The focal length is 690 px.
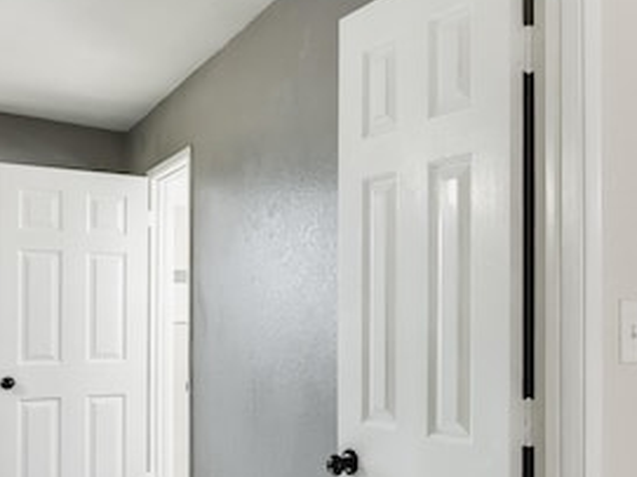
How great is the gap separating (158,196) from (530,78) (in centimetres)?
325

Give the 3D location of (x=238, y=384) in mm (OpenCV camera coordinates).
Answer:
(-313, 620, 3012)

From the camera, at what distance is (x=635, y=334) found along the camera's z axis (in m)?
1.29

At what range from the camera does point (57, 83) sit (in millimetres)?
3987

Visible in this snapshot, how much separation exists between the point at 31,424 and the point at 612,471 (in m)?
3.52

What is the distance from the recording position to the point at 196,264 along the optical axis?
3553 mm

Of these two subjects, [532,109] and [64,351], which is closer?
[532,109]

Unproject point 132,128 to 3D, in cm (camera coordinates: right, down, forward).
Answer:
(-107, -65, 476)

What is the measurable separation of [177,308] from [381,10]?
126 inches

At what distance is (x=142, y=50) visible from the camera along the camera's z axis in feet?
11.2

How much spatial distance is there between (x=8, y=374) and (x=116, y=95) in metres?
1.57

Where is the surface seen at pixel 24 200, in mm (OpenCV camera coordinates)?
(-1477, -165, 4174)

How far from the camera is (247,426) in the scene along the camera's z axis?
289 centimetres

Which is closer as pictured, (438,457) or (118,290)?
(438,457)

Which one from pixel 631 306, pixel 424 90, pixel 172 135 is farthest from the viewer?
pixel 172 135

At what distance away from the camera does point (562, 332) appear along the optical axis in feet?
4.07

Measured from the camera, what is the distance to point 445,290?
1.45m

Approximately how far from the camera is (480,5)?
55.9 inches

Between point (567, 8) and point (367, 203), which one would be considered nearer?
point (567, 8)

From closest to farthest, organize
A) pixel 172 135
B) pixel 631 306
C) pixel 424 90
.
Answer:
pixel 631 306 → pixel 424 90 → pixel 172 135

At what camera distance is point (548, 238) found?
4.21ft

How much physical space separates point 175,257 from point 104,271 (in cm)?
37

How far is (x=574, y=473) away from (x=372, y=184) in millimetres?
848
